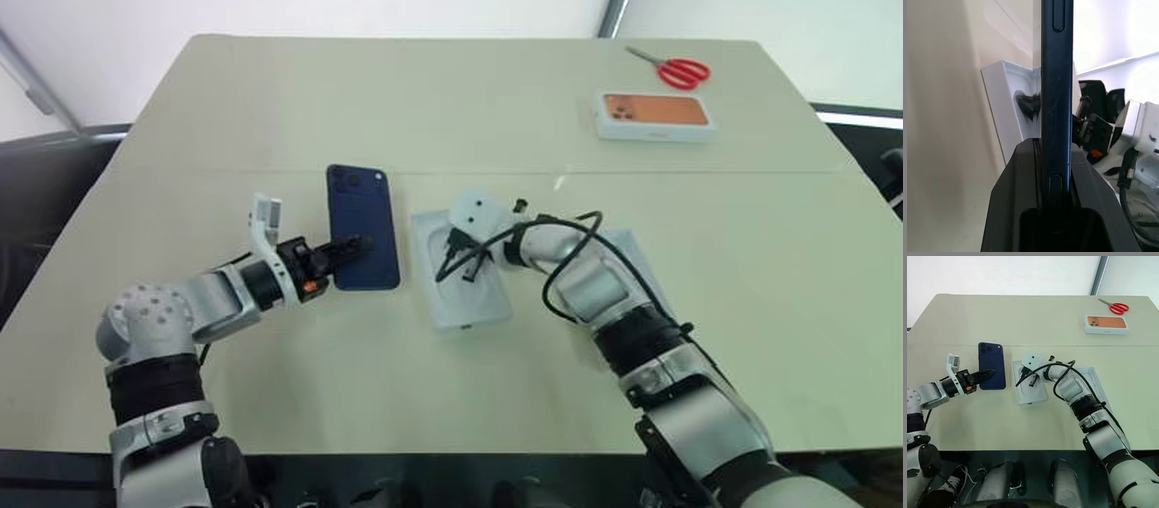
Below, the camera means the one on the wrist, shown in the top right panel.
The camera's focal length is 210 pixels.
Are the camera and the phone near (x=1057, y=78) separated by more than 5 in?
No.

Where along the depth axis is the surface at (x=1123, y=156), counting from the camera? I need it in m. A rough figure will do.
Roughly 0.19 m from the viewpoint.

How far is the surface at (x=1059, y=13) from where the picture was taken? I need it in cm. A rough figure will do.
I'd estimate 6 cm.

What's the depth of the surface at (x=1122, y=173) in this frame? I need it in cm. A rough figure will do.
Its depth is about 18 cm.

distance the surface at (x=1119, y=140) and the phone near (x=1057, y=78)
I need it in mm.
My estimate is 142 mm.

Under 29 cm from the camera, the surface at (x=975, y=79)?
Yes.

